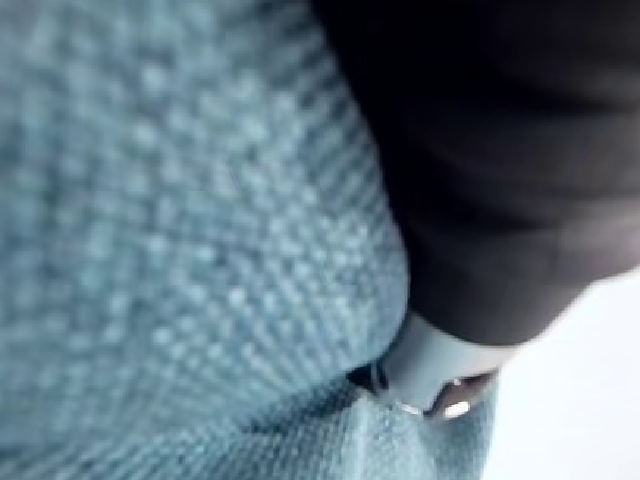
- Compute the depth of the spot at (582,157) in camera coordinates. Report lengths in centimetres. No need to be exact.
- Maybe 6 centimetres.
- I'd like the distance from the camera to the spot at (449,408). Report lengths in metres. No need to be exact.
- Estimated at 0.09 metres.
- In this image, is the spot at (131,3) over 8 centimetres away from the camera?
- No.
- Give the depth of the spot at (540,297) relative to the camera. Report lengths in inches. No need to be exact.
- 3 inches from the camera.
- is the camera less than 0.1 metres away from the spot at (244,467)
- Yes.
